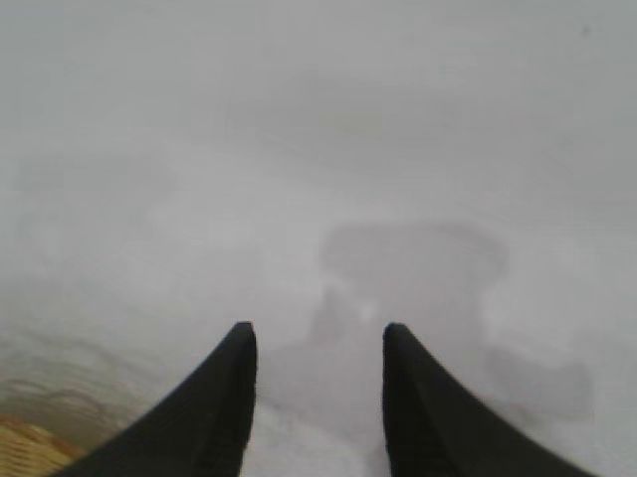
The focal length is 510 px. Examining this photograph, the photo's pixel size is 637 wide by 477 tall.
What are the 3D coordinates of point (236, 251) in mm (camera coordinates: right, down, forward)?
(-41, 12, 246)

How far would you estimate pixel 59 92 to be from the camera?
0.278m

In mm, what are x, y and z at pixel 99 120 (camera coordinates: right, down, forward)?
(-117, -56, 270)

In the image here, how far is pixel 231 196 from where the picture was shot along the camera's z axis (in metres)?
0.250

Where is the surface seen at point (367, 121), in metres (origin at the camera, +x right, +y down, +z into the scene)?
(0.022, -0.050, 0.240)

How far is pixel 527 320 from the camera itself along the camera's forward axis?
0.215m

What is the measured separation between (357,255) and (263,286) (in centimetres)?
4.7

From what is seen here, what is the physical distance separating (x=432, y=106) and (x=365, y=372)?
12.4 centimetres

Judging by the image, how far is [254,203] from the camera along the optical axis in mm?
247

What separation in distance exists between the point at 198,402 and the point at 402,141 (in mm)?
175

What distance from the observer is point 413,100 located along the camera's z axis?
0.775 ft

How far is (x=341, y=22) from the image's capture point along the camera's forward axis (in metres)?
0.249

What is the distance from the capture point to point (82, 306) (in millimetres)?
259

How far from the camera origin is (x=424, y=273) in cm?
22.6

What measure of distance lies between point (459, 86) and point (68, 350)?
229 millimetres

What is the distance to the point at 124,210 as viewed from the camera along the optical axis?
0.855 ft

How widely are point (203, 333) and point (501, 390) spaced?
13.6 cm
